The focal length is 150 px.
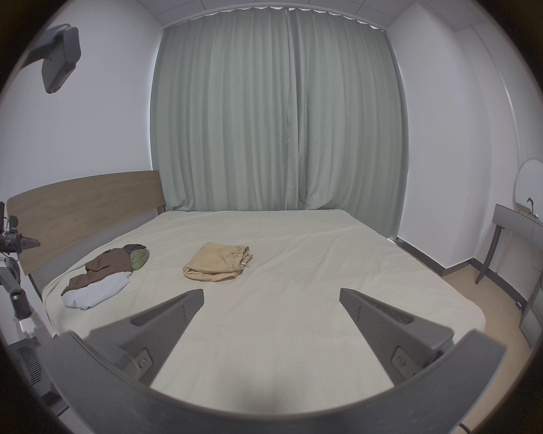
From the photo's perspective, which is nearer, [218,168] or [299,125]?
[299,125]

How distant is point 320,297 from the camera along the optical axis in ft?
1.37

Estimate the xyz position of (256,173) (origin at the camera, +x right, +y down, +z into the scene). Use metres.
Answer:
(-0.133, -0.427, 1.378)

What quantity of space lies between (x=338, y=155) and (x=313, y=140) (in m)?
0.28

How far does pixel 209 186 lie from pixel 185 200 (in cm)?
32.9

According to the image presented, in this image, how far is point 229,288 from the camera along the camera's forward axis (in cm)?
46.7

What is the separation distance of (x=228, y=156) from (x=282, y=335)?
1.43 m

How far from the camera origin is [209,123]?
120.2 cm

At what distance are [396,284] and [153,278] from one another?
0.97 m

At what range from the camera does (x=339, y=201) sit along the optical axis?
57.02 inches

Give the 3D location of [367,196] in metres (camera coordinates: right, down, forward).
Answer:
(1.026, -0.222, 1.383)

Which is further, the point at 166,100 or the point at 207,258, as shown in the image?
the point at 166,100

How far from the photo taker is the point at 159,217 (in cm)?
123.3

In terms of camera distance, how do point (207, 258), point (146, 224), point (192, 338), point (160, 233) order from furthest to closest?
point (146, 224) > point (160, 233) > point (207, 258) > point (192, 338)

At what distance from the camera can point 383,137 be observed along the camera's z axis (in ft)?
3.83

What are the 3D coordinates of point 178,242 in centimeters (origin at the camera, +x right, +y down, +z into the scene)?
(-56.4, 14.8, 79.8)

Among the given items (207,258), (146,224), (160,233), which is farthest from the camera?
(146,224)

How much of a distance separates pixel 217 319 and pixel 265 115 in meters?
1.52

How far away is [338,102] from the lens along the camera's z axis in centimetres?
110.7

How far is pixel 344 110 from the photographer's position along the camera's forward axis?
112.3 cm

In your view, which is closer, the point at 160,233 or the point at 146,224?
the point at 160,233

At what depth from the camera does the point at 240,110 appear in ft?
3.90

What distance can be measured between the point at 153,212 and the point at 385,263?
192.2 cm
